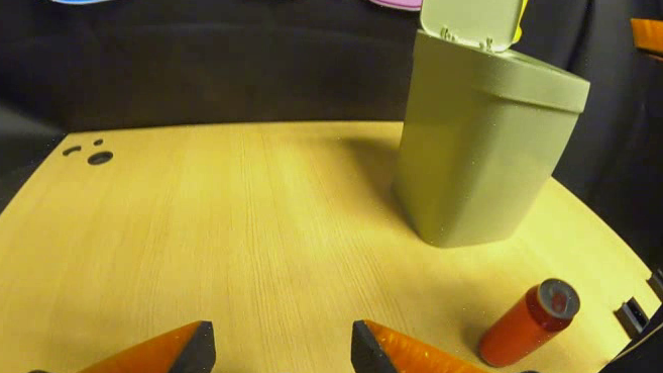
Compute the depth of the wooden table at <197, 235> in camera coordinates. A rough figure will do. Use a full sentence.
The wooden table at <197, 235> has a depth from the camera of 39 centimeters.
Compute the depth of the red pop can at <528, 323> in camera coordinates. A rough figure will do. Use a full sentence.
The red pop can at <528, 323> has a depth from the camera of 23 centimeters.
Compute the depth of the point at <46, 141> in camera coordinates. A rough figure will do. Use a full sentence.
The point at <46, 141> has a depth from the camera of 50 centimeters.
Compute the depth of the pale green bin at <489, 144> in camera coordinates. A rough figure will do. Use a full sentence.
The pale green bin at <489, 144> has a depth from the camera of 32 centimeters.
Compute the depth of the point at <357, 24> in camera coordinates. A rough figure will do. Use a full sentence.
The point at <357, 24> has a depth from the camera of 52 centimeters.
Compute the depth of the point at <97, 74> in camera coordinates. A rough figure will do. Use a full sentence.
The point at <97, 74> has a depth from the camera of 44 centimeters.
